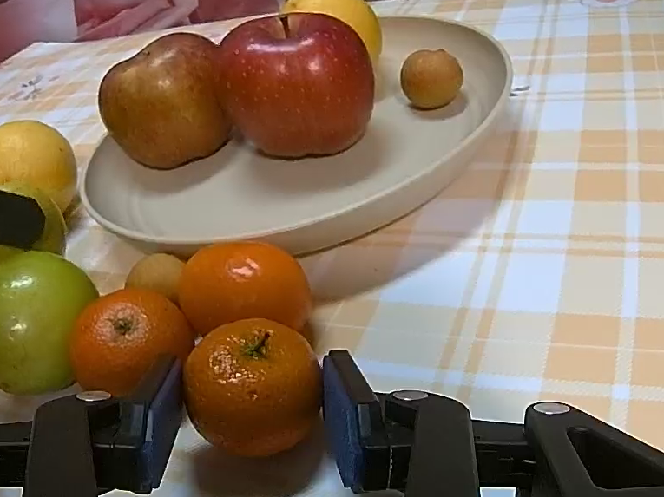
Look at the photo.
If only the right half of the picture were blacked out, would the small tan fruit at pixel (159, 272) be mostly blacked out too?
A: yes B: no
B
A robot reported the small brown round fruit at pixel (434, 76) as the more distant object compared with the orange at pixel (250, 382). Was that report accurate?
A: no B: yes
B
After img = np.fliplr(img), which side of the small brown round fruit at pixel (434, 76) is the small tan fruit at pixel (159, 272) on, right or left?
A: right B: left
A
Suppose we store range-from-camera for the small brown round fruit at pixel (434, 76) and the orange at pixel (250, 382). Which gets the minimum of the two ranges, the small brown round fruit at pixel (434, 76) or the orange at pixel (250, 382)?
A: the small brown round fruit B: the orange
B
